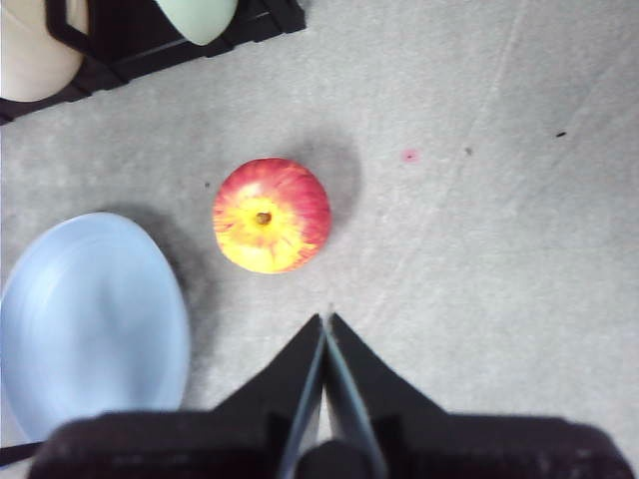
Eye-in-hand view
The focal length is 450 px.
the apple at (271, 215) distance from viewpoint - 272 millimeters
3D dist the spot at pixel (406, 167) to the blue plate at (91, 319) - 295 millimeters
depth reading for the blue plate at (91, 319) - 389 millimeters
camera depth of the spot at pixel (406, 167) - 302 millimeters
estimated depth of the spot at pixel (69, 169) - 407 millimeters
